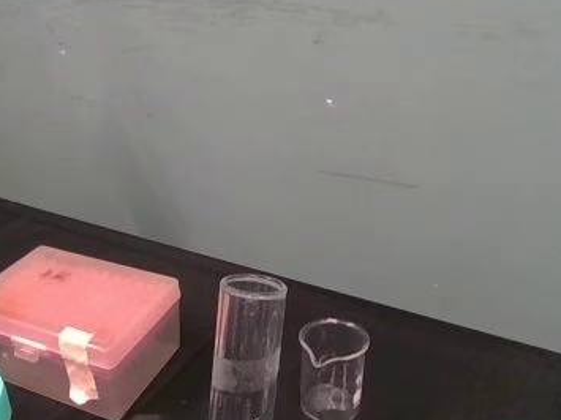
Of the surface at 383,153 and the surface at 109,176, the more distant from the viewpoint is the surface at 109,176.
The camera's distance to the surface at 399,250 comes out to 77.7 centimetres.
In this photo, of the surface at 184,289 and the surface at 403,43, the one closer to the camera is the surface at 184,289.
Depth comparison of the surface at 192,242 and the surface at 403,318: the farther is the surface at 192,242.
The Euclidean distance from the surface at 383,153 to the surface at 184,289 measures 33.6 centimetres.
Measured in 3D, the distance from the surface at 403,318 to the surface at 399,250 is 32.2 centimetres.
